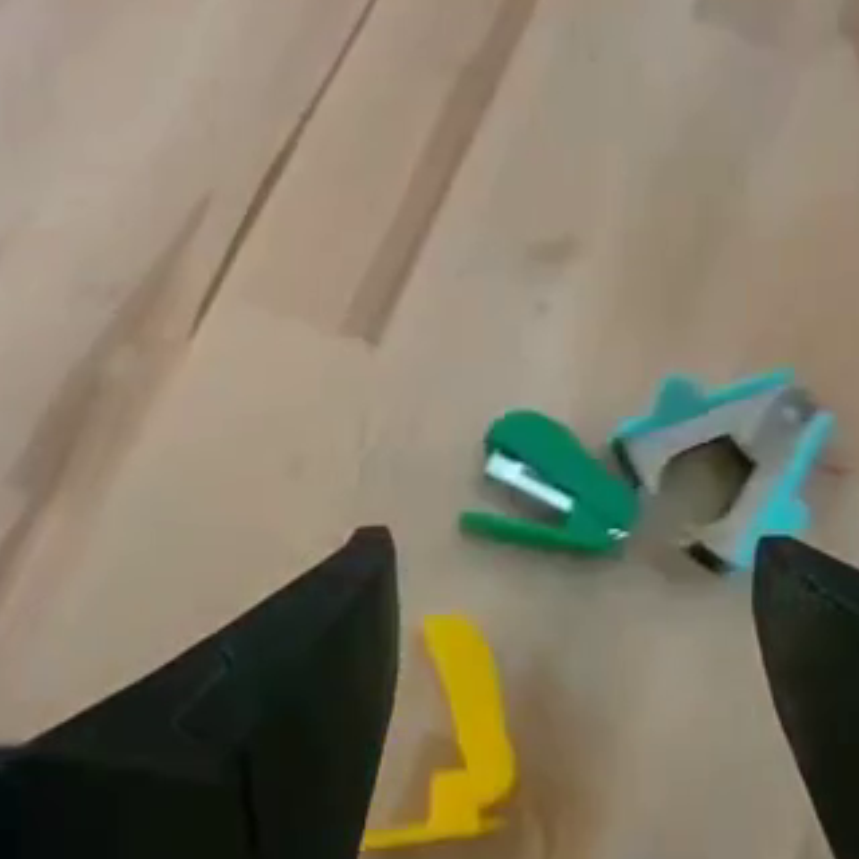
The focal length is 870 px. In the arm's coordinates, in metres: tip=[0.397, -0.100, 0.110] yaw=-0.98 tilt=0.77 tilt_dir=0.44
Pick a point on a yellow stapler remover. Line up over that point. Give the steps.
Yellow stapler remover: at (460, 731)
Spot straight below the gripper: (474, 679)
Error right in the image ≈ -0.003 m
Error up in the image ≈ -0.012 m
Image right, in the arm's axes = (cos(yaw), sin(yaw)) = (cos(-0.98), sin(-0.98)) = (0.557, -0.830)
Image up, in the arm's axes = (-sin(yaw), cos(yaw)) = (0.830, 0.557)
Move = error right * image right + error up * image up = -0.003 * (0.557, -0.830) + (-0.012) * (0.830, 0.557) = (-0.012, -0.004) m
Target = tip + move = (0.397, -0.100) + (-0.012, -0.004) = (0.385, -0.104) m
Length of the move = sqrt((-0.012)^2 + (-0.004)^2) = 0.013 m
Lined up to begin with (within 0.02 m)? 0.013 < 0.02, so yes
